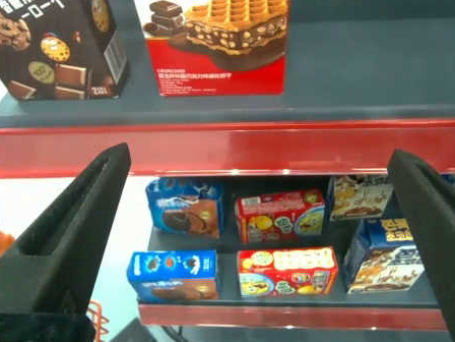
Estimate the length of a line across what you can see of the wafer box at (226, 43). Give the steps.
Actual span ~ 9.4 cm
Edge pixels: (146, 43), (285, 43)
Apparent span = 285 - 146 = 139 px
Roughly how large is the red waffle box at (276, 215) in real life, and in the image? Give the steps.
Actual span ~ 14.8 cm
Edge pixels: (237, 220), (324, 211)
Apparent span = sqrt((324 - 237)**2 + (220 - 211)**2) = 87 px
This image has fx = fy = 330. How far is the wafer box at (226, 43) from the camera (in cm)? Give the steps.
Distance from the camera = focal length * actual span / apparent span = 330 * 9.4 / 139 = 22.3 cm
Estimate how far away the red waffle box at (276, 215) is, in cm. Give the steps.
Distance from the camera = focal length * actual span / apparent span = 330 * 14.8 / 87 = 56.1 cm
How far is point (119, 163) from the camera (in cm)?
11.6
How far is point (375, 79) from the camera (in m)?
0.26
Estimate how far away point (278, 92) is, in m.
0.25
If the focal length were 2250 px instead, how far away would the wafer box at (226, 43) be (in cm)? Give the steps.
Distance from the camera = focal length * actual span / apparent span = 2250 * 9.4 / 139 = 152.2 cm
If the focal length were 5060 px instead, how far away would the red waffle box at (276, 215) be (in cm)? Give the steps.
Distance from the camera = focal length * actual span / apparent span = 5060 * 14.8 / 87 = 860.8 cm
